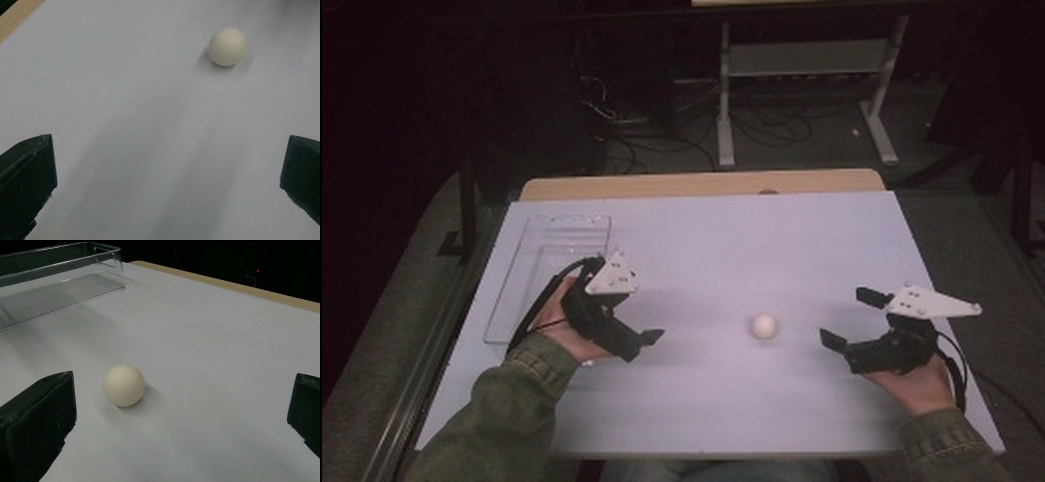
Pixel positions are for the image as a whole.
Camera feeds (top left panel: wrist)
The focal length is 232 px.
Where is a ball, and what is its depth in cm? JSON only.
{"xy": [228, 47], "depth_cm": 23.8}
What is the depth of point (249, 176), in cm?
20.7
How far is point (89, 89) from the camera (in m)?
0.289
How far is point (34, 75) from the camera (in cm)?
31.8
